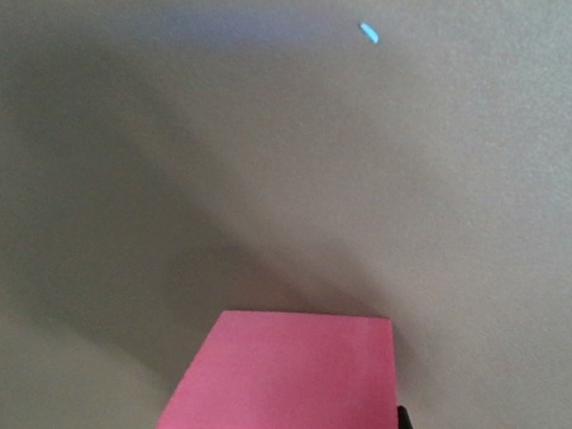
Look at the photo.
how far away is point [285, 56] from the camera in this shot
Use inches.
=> It's about 5.6 in away.
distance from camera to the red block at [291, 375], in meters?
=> It's about 0.129 m away.
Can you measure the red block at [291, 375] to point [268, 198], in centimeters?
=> Just about 5.5 cm.
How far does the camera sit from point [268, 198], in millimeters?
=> Point [268, 198] sits about 156 mm away.
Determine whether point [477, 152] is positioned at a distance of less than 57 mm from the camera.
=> No.
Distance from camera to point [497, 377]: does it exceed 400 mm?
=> No.
